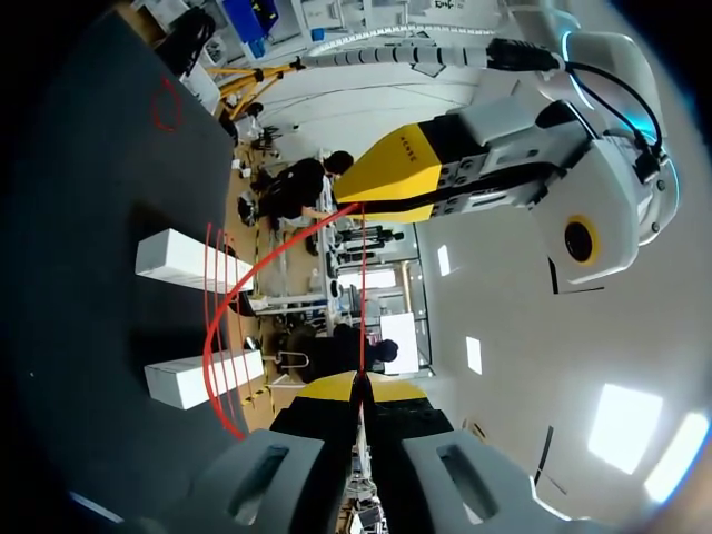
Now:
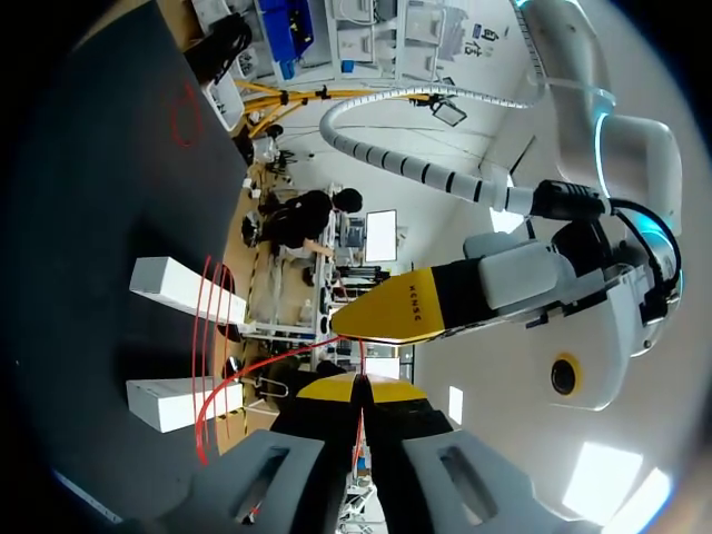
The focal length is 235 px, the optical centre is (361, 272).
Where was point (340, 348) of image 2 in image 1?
[354, 311]
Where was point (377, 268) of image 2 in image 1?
[379, 228]
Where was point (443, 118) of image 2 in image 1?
[423, 71]
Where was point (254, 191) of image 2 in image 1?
[244, 171]
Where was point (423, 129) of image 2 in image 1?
[405, 84]
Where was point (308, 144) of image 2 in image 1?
[291, 116]
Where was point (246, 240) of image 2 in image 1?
[244, 220]
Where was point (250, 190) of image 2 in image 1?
[240, 170]
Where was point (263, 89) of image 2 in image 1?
[236, 71]
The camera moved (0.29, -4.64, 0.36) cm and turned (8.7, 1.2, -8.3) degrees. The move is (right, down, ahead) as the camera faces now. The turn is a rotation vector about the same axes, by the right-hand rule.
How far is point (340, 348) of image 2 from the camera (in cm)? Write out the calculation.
In image 1: (354, 311)
Lens distortion: small
Corrected for the turn = (354, 311) rotated by (-8.7, -1.2, 8.3) degrees = (340, 347)
Disparity in y = 347 - 348 = -1 px, too small to triangulate
Depth ≈ 314.7 cm
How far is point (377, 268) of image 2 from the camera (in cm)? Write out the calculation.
In image 1: (379, 228)
Lens distortion: small
Corrected for the turn = (379, 228) rotated by (-8.7, -1.2, 8.3) degrees = (377, 267)
Disparity in y = 267 - 268 = -1 px, too small to triangulate
Depth ≈ 435.9 cm
